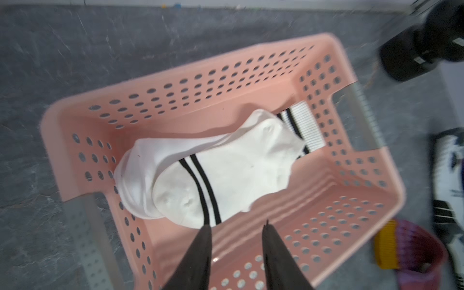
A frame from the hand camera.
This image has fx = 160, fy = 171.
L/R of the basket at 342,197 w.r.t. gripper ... right
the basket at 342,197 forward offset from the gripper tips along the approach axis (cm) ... 10.8
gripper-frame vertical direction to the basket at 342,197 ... down
